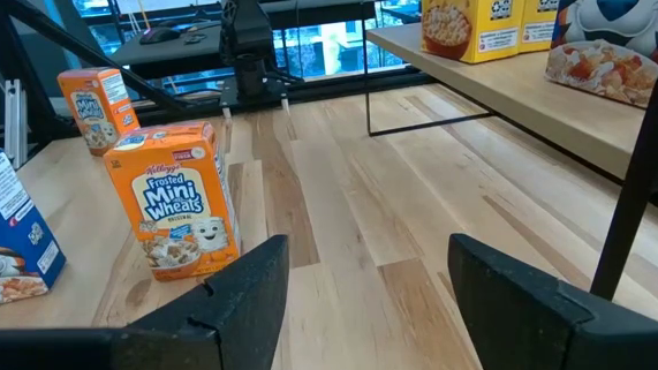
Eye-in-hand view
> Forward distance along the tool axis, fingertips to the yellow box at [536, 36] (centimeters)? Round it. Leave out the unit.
21
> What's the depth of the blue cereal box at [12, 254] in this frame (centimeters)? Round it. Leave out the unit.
29
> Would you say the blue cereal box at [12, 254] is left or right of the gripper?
left
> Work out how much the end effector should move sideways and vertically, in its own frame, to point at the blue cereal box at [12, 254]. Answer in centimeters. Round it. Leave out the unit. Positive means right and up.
-27, -10
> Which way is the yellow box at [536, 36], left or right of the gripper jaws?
right
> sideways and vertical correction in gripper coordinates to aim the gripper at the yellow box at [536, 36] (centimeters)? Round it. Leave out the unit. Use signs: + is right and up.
14, 6
